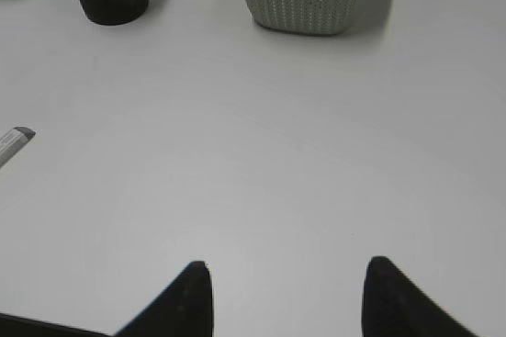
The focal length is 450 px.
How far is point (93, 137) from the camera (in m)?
0.44
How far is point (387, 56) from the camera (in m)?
0.50
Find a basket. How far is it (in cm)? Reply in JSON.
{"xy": [313, 16], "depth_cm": 48.8}
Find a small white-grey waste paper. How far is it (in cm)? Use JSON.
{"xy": [17, 137], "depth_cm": 43.1}
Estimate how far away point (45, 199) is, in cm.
40.3
